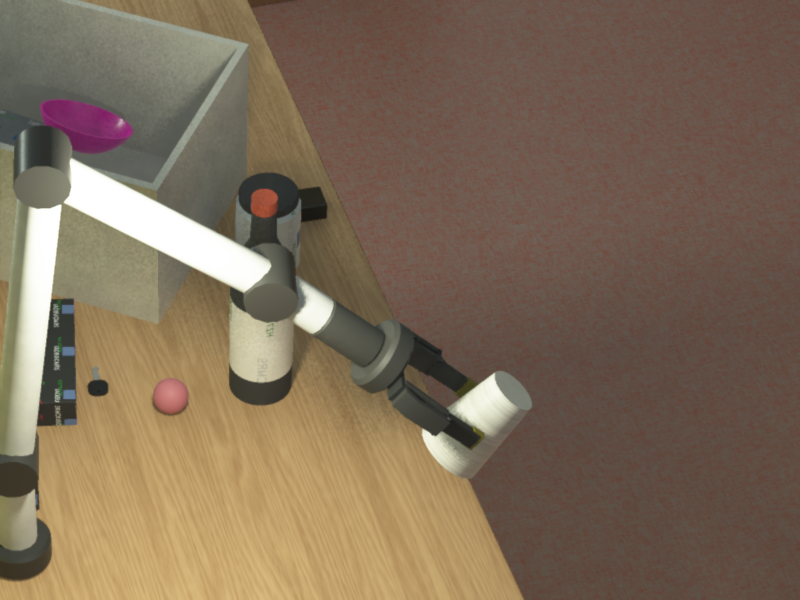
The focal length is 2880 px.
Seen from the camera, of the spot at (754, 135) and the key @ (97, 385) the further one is the spot at (754, 135).
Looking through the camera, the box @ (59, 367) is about 3.44 m away.
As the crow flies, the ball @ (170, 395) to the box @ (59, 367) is 0.14 m.
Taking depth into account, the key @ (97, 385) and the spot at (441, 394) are 1.29 m apart.
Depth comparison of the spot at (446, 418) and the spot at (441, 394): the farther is the spot at (441, 394).
